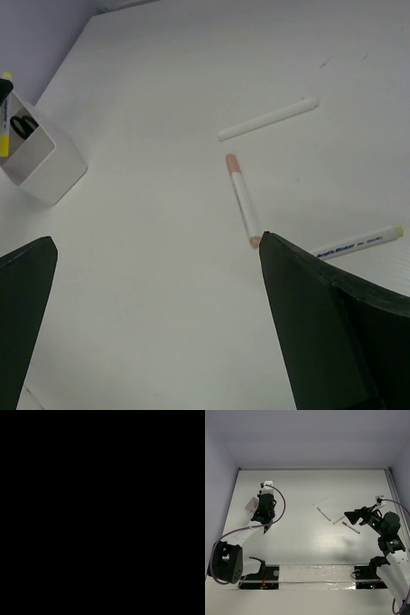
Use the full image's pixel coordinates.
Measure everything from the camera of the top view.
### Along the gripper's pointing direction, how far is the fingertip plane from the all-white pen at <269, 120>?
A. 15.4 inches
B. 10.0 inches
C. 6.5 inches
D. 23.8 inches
B

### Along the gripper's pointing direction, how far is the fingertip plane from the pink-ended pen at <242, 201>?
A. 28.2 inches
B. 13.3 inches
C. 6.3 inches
C

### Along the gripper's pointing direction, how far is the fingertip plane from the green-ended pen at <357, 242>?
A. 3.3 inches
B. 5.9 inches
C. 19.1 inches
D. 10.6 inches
A

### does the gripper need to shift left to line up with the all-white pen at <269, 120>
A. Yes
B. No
B

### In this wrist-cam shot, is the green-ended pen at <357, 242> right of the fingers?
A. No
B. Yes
B

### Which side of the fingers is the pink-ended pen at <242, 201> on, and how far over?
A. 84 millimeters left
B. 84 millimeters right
B

